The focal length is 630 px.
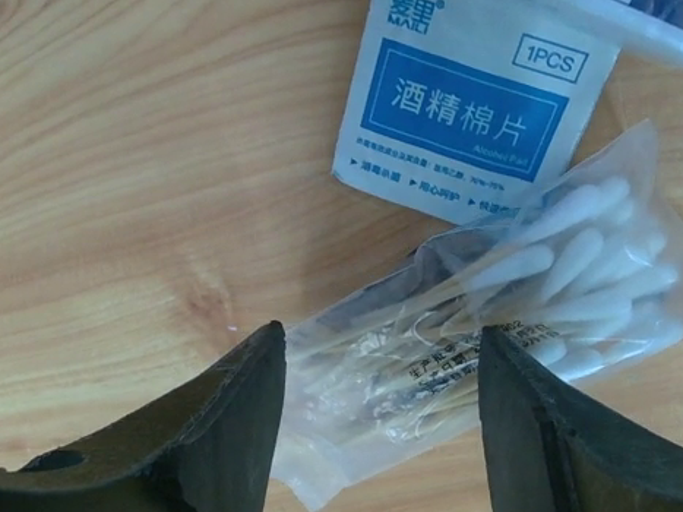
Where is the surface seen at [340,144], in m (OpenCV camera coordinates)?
(0.000, -0.025, 0.143)

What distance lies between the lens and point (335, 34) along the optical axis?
0.444ft

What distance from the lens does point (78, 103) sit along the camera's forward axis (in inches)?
6.25

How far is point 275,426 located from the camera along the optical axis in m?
0.130

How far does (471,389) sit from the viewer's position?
0.156m

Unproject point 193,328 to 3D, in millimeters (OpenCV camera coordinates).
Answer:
(-41, 21, 182)

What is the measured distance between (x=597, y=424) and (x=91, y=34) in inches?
5.33

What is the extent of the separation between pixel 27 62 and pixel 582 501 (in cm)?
15.4

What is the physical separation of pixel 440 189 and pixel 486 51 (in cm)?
3.2

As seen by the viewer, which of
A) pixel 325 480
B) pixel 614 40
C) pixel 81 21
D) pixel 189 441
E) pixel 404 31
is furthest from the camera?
pixel 325 480

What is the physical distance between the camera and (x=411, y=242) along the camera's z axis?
153 millimetres

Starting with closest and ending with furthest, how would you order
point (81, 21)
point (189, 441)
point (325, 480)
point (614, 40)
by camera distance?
1. point (189, 441)
2. point (614, 40)
3. point (81, 21)
4. point (325, 480)

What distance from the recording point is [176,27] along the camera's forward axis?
143 mm

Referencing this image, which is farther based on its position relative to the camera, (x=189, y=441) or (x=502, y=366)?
(x=502, y=366)

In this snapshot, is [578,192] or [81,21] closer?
[578,192]

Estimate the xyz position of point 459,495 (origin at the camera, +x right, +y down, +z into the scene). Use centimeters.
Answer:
(3.6, 7.2, 18.6)

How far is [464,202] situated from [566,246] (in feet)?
0.082

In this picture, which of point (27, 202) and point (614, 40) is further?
point (27, 202)

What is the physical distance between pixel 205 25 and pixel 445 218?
6.9 cm

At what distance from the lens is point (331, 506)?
0.202m

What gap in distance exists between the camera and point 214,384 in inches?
4.08

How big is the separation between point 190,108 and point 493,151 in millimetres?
71

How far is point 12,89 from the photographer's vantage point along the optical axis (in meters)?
0.162
